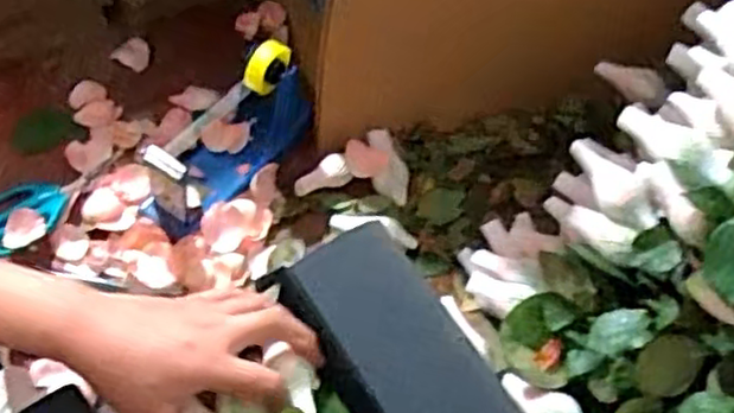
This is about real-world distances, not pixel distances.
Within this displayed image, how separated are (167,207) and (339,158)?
18.7 cm

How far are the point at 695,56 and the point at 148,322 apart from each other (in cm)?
46.6

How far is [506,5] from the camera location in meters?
0.816

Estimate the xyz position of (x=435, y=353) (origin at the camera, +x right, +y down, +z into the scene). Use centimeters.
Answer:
(4.5, 9.9, 57.4)

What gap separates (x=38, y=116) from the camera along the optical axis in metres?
0.833

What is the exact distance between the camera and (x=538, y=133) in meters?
0.901

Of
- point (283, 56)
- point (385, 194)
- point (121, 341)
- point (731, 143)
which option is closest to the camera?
point (121, 341)

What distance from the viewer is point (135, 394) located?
0.508 meters

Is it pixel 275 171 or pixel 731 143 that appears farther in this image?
pixel 275 171

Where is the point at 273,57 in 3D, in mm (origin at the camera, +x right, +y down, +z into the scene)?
(-88, -139, 749)

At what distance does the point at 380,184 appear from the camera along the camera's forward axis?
829 mm

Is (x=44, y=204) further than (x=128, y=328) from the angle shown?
Yes

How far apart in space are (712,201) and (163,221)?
0.465 meters

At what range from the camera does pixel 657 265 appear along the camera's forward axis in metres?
0.622

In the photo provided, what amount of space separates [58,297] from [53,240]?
0.262 m

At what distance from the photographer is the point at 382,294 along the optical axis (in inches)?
23.20

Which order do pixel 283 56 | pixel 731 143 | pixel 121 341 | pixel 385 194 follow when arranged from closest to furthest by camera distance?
pixel 121 341 < pixel 731 143 < pixel 283 56 < pixel 385 194

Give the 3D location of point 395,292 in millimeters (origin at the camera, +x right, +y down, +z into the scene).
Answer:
(19, 60, 588)

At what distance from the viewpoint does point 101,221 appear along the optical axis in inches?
30.15

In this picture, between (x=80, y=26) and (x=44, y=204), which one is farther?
(x=80, y=26)

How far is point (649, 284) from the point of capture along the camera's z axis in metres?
0.632

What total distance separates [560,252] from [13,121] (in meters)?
0.562

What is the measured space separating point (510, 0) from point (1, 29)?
0.527 m
